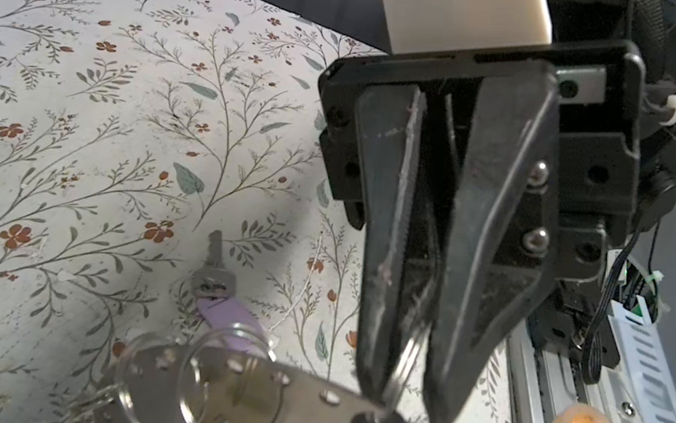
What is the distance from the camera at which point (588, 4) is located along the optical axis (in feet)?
0.62

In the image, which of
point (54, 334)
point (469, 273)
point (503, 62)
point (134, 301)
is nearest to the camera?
point (469, 273)

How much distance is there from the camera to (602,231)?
0.510ft

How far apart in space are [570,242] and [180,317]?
0.22 m

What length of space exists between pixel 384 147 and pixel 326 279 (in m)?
0.21

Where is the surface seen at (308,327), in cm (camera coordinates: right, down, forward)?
(-1.6, 6.6, 31.6)

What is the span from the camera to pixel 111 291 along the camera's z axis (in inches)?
11.63

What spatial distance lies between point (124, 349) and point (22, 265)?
76mm

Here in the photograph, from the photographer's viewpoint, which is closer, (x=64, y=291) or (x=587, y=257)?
(x=587, y=257)

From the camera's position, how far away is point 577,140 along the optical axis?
0.487ft

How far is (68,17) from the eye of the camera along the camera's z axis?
0.46 meters

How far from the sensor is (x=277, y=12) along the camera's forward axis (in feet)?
1.95

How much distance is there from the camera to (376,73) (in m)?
0.16

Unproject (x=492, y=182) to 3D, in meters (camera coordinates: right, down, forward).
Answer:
(0.038, -0.007, 0.118)

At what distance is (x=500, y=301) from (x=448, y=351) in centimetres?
4.4

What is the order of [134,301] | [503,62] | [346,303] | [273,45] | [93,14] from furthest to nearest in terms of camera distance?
[273,45], [93,14], [346,303], [134,301], [503,62]

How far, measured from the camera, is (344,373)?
303 millimetres

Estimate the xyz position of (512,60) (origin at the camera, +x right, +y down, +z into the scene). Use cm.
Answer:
(5.3, -4.3, 14.2)

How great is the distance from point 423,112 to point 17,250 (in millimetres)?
260

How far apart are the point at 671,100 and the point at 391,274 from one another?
0.21m

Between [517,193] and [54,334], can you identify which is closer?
[517,193]

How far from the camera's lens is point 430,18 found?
0.15 metres
